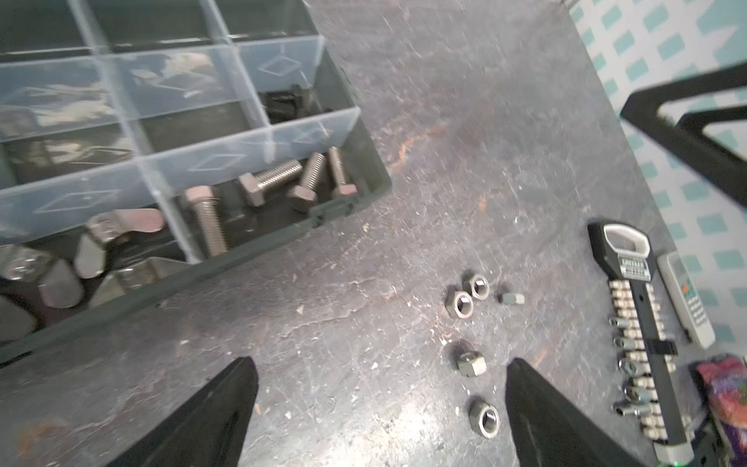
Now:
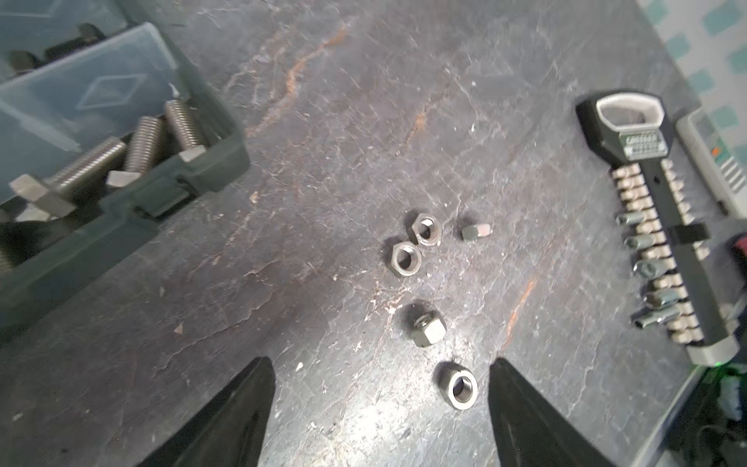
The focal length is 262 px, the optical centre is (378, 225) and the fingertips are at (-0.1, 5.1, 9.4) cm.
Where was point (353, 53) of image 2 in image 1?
[444, 144]
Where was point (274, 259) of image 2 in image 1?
[371, 277]
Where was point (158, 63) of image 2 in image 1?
[343, 126]
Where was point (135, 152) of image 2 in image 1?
[309, 176]
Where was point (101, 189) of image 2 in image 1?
[276, 193]
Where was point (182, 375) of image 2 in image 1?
[296, 346]
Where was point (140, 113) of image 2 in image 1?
[315, 149]
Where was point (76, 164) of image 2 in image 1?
[272, 172]
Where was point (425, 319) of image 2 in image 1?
[469, 356]
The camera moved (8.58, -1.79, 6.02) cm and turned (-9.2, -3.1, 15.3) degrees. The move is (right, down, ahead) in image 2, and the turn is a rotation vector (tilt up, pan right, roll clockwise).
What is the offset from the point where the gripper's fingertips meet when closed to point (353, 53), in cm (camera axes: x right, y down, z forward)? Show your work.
Same point in image 1: (444, 144)
Lens distortion: small
Without the rotation = (444, 144) rotated by (9.2, 3.1, -15.3) degrees = (433, 76)
Disparity in x = 433 - 353 = 80 px
Pixels from centre = 433 - 378 = 55 px
Depth = (focal length * move right - pixels from centre * move ahead) / disparity = (262 * 8.58 - 55 * 6.02) / 80 = (2247.96 - 331.1) / 80 = 1916.86 / 80 = 24.0 cm
Right of the camera ≈ -2.4 cm
Down from the camera ≈ -14.7 cm
From the fingertips = (right, down, depth) - fingertips = (-2.4, -14.7, 24.0) - (-0.1, 5.1, 9.4) = (-2.3, -19.8, 14.6) cm
If I closed now, would that point be between the fingertips? no
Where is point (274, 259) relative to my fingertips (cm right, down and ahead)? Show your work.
Same point in image 1: (371, 277)
Lens distortion: small
Without the rotation = (371, 277) rotated by (9.2, 3.1, -15.3) degrees = (393, 233)
Disparity in x = 393 - 274 = 119 px
Pixels from centre = 393 - 378 = 15 px
Depth = (focal length * move right - pixels from centre * move ahead) / disparity = (262 * 8.58 - 15 * 6.02) / 119 = (2247.96 - 90.3) / 119 = 2157.66 / 119 = 18.1 cm
Right of the camera ≈ -7.3 cm
Down from the camera ≈ 2.2 cm
From the fingertips = (right, down, depth) - fingertips = (-7.3, 2.2, 18.1) - (-0.1, 5.1, 9.4) = (-7.2, -2.9, 8.7) cm
If I closed now, would that point be between the fingertips? no
